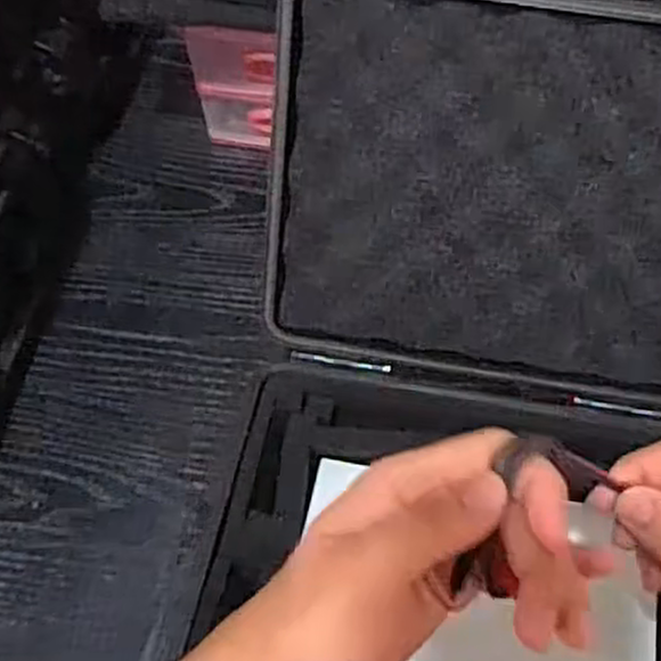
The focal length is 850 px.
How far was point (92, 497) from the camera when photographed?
0.592 meters

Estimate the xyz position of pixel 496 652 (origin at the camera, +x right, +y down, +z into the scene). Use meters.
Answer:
(0.094, 0.182, 0.469)

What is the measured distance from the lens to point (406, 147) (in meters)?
0.481

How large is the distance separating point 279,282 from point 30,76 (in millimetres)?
262

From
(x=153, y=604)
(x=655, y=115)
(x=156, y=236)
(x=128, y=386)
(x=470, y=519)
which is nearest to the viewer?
(x=470, y=519)

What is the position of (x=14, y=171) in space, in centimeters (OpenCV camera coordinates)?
(-21.5, -10.8, 60.5)

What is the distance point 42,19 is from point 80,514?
35.0 cm

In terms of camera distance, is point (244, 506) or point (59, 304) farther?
point (59, 304)

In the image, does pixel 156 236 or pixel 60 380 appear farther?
pixel 156 236

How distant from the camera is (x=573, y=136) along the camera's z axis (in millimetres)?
460

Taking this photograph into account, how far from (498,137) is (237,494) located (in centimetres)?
25.0

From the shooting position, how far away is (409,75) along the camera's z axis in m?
0.466

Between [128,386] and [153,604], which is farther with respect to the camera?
[128,386]

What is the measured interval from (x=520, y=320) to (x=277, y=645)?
0.887 feet

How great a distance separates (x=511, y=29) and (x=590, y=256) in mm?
134

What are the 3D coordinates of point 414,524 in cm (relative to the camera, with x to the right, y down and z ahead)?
(2.8, 6.5, 28.2)

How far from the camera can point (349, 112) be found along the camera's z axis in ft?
1.572

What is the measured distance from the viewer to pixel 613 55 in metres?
0.438

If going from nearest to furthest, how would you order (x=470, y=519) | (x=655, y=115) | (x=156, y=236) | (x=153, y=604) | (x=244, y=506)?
(x=470, y=519)
(x=655, y=115)
(x=244, y=506)
(x=153, y=604)
(x=156, y=236)

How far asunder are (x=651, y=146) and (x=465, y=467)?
9.77 inches

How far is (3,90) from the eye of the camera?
61.2 cm

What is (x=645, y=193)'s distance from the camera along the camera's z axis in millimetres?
458

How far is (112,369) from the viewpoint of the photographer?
0.643 meters
